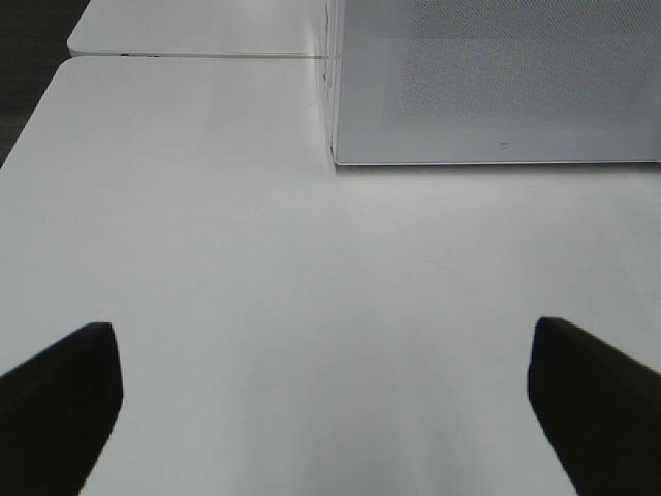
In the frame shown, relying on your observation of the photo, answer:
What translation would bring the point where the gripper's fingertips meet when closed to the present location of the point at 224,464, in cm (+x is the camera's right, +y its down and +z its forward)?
(-6.7, 12.3, 21.2)

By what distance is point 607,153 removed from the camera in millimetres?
504

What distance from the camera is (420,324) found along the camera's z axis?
0.40 metres

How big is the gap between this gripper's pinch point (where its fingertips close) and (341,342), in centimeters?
27.8

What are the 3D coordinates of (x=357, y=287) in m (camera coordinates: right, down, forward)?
(0.024, 0.052, 0.425)

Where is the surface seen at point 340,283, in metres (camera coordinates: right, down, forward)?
(0.010, 0.049, 0.429)

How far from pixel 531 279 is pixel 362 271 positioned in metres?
0.14

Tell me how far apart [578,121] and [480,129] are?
0.09 meters

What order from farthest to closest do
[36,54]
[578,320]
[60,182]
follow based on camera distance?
[36,54] > [60,182] > [578,320]

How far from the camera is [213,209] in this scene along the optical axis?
1.590ft

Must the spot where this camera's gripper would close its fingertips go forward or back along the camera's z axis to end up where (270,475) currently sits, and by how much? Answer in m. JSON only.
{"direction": "forward", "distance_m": 0.207}

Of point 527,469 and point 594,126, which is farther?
point 594,126

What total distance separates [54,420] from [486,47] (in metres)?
0.41

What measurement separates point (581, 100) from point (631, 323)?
0.20m

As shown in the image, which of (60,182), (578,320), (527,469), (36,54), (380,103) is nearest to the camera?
(527,469)

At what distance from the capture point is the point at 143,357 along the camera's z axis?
0.38 metres

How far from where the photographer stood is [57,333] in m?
0.40

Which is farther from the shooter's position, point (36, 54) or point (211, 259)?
point (36, 54)

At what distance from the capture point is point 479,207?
1.595 ft

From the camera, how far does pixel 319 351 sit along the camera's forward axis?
387mm

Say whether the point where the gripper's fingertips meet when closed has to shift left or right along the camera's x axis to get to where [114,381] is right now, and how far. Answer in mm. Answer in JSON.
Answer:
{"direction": "left", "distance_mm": 49}

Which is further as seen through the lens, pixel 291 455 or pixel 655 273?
pixel 655 273

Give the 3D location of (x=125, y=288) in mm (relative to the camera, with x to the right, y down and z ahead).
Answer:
(-168, 52, 424)

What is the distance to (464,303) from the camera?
1.358 feet

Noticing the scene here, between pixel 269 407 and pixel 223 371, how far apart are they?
0.04 m

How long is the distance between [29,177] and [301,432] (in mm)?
375

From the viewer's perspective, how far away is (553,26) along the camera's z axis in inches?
15.89
